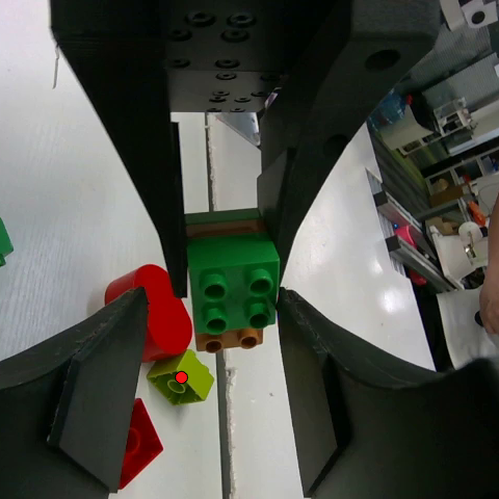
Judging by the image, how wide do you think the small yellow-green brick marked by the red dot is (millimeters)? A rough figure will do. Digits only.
37

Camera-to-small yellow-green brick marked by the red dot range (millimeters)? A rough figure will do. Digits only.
271

